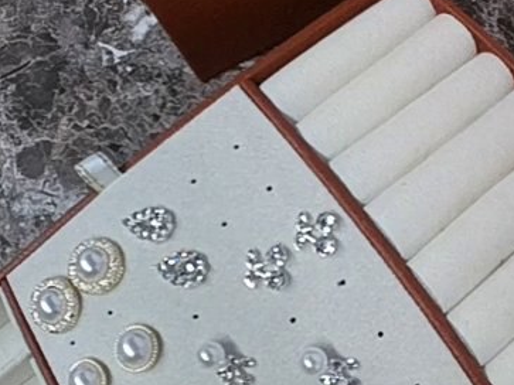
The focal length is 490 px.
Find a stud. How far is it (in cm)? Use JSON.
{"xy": [98, 259], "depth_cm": 12.5}
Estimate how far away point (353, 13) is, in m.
0.12
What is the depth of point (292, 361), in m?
0.11
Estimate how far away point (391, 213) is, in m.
0.11
